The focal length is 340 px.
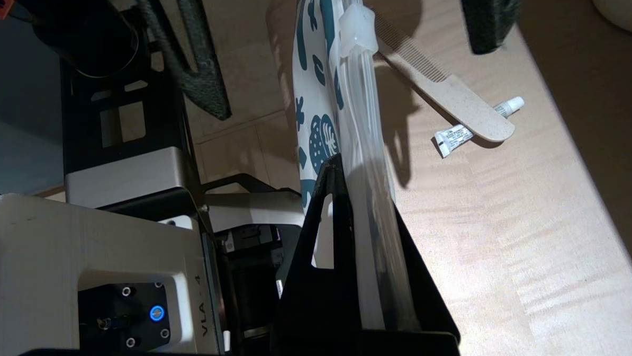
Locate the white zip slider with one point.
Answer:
[355, 31]

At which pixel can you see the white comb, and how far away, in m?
[443,89], 0.260 m

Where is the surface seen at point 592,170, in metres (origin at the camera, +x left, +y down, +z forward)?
(-0.197, -0.005, 0.242)

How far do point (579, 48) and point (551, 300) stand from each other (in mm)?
195

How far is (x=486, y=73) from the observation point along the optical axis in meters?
0.272

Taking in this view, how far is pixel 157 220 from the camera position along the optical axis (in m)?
0.396

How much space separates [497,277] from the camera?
23.3 cm

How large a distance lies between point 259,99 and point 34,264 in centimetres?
101.1

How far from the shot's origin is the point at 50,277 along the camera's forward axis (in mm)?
174

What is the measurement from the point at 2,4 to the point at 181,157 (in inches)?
7.84

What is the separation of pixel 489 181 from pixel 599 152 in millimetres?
80

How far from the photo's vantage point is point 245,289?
79.2cm

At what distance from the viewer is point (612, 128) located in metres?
0.248

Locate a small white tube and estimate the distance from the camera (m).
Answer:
(455, 138), 0.253 m

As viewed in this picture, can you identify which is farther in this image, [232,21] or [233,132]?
[232,21]

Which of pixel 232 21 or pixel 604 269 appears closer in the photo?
pixel 604 269

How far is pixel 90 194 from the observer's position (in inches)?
15.28

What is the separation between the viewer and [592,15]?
27.2 cm

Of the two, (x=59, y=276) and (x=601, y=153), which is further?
(x=601, y=153)

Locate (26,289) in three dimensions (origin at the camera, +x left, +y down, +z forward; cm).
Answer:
(13.5, 5.2, 16.0)
